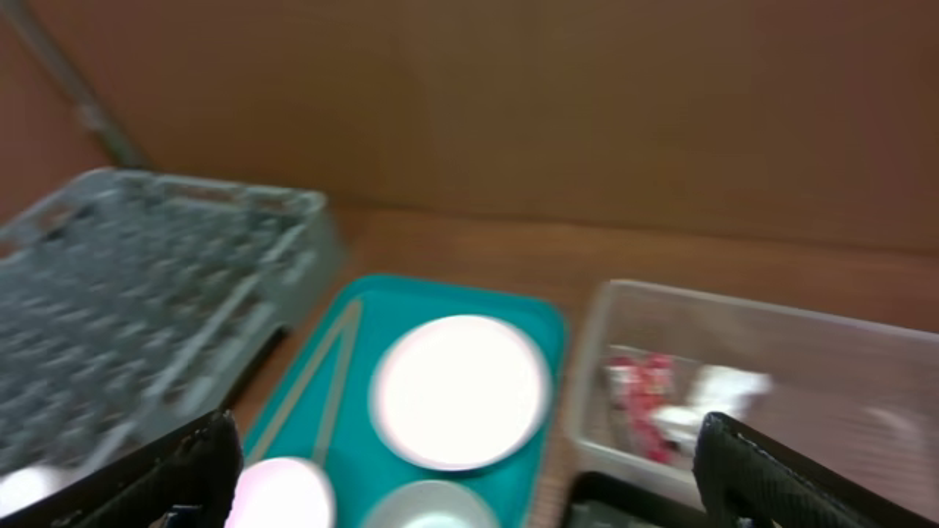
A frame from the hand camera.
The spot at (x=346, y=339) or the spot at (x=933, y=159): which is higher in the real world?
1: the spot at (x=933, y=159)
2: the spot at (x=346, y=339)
1
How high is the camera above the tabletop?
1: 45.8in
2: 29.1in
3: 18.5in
3
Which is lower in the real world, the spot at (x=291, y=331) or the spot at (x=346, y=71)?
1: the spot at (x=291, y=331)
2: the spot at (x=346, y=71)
1
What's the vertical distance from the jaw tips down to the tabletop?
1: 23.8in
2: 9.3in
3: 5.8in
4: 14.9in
4
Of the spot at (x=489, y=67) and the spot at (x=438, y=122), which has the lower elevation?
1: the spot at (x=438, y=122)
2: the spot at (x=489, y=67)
1
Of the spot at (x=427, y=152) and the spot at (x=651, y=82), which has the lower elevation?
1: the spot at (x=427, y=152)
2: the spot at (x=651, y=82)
1
